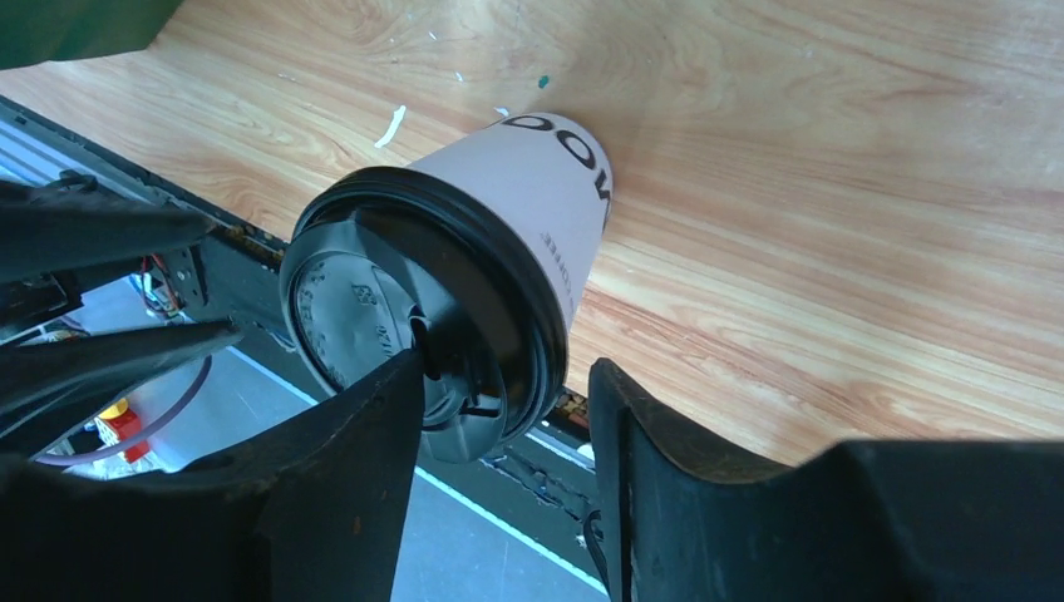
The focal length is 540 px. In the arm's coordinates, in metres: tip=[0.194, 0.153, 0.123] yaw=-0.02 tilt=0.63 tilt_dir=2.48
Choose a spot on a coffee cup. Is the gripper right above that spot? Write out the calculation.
Coffee cup: pixel (540, 202)
Where the gripper would land: (505, 362)
Offset right in the image ~ -0.005 m, ignoring height (the point only appears right of the landing spot because of the viewpoint)
Offset up in the image ~ 0.037 m
Image right, in the arm's axes = (cos(yaw), sin(yaw)) = (cos(-0.02), sin(-0.02)) = (1.000, -0.020)
Image up, in the arm's axes = (-sin(yaw), cos(yaw)) = (0.020, 1.000)
Move = offset right * image right + offset up * image up = -0.005 * (1.000, -0.020) + 0.037 * (0.020, 1.000) = (-0.004, 0.037) m
Target = tip + move = (0.194, 0.153) + (-0.004, 0.037) = (0.190, 0.190) m
Length of the move = sqrt((-0.004)**2 + 0.037**2) = 0.037 m
Lined up (within 0.02 m)? 0.037 >= 0.02, so no
